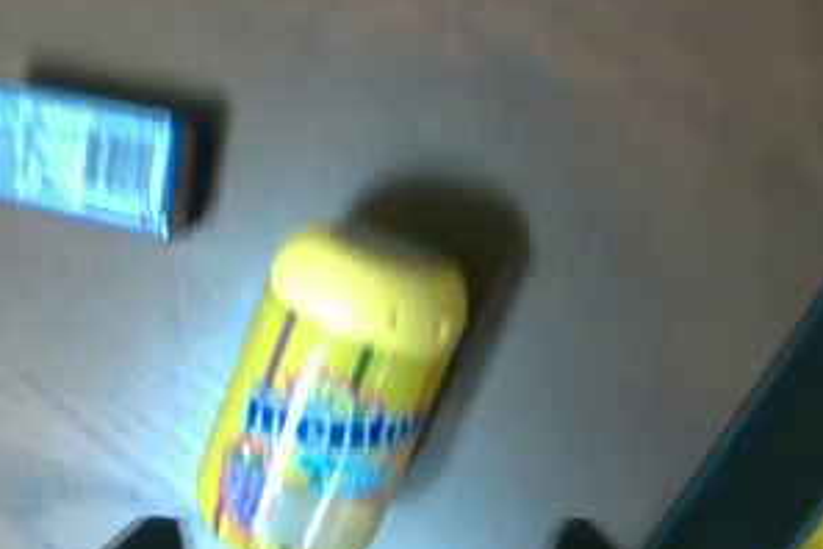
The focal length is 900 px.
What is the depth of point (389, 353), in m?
0.234
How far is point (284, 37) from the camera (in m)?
0.288
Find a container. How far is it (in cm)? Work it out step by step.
Location: (361, 314)
Endpoints: (239, 366), (420, 437)
Span in pixels = √((420 - 239)² + (437 - 366)²) = 194 px
True span ≈ 5.4 cm
Depth = focal length · true span / span in pixels = 900 · 5.4 / 194 = 25.1 cm
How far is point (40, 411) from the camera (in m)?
0.332
